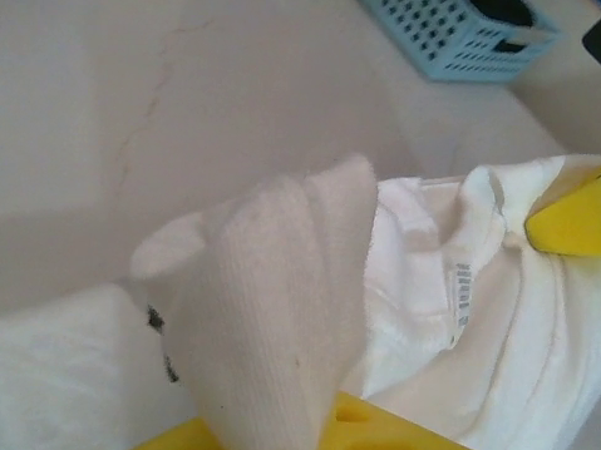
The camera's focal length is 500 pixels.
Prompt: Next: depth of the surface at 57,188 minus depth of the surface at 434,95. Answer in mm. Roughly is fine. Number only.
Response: -281

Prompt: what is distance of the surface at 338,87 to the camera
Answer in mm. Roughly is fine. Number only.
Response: 435

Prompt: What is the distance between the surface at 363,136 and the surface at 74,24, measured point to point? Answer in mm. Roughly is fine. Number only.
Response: 224

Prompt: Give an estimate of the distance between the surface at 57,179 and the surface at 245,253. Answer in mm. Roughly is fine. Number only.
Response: 214

